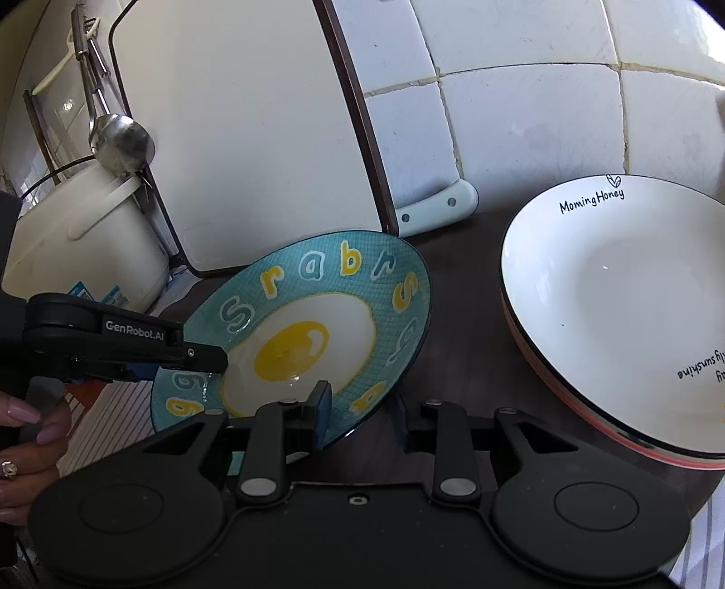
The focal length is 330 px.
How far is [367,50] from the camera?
0.215 m

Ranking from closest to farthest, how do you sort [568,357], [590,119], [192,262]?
[568,357] → [590,119] → [192,262]

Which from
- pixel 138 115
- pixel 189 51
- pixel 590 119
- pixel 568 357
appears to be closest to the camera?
pixel 568 357

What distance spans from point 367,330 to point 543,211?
5.11 inches

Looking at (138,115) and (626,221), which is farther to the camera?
(138,115)

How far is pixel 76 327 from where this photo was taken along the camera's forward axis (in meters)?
0.119

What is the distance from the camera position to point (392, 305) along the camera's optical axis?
18.2 centimetres

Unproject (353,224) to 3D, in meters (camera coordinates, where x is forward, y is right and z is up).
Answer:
(0.267, -0.003, 0.073)

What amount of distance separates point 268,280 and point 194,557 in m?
0.219

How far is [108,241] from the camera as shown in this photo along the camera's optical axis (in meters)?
0.308

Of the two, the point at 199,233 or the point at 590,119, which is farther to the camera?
the point at 199,233

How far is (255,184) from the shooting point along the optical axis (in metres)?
0.281

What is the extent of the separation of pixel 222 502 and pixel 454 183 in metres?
0.266

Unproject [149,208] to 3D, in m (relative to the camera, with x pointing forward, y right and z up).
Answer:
(0.374, -0.279, 0.143)

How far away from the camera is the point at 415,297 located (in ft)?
0.555

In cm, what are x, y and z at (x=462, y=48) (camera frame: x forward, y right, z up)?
(19.0, 8.1, 20.6)

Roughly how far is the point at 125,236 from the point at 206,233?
112 mm

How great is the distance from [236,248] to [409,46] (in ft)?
0.858

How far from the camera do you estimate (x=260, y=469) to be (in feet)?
0.205

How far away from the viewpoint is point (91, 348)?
0.411 ft

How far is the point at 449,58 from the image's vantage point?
0.200 metres

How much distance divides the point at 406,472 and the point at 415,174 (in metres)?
0.248

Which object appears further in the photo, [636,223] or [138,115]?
[138,115]
